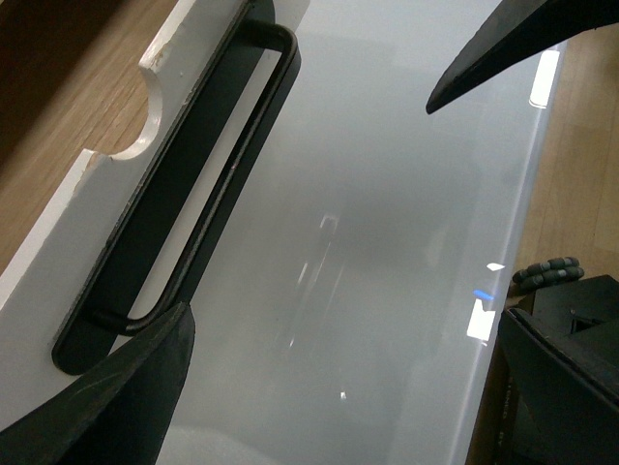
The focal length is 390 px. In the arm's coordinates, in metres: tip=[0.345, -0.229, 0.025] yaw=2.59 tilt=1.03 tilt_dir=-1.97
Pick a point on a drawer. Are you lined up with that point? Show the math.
Drawer: at (58, 247)
Going straight down, the gripper lands at: (381, 397)
Offset right in the picture: about -0.099 m
Offset up in the picture: about 0.029 m
Picture right, in the arm's axes = (cos(yaw), sin(yaw)) = (cos(2.59), sin(2.59)) = (-0.852, 0.524)
Picture up, in the arm's axes = (-sin(yaw), cos(yaw)) = (-0.524, -0.852)
Move = offset right * picture right + offset up * picture up = -0.099 * (-0.852, 0.524) + 0.029 * (-0.524, -0.852) = (0.069, -0.077) m
Target = tip + move = (0.345, -0.229) + (0.069, -0.077) = (0.414, -0.306) m
Distance to move = sqrt(0.069^2 + (-0.077)^2) = 0.103 m
Lined up (within 0.02 m)? 0.103 >= 0.02, so no
